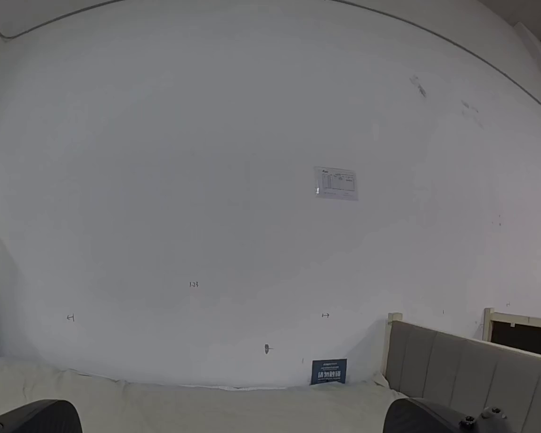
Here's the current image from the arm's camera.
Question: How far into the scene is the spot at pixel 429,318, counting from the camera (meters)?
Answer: It's 1.247 meters away.

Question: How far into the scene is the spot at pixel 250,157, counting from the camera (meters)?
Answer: It's 1.305 meters away.

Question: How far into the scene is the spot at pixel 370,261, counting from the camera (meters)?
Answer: It's 1.269 meters away.

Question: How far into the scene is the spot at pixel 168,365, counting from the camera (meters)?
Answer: It's 1.013 meters away.

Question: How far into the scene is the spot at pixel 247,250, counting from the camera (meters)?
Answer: It's 1.195 meters away.

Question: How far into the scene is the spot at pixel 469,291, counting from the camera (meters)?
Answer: It's 1.326 meters away.

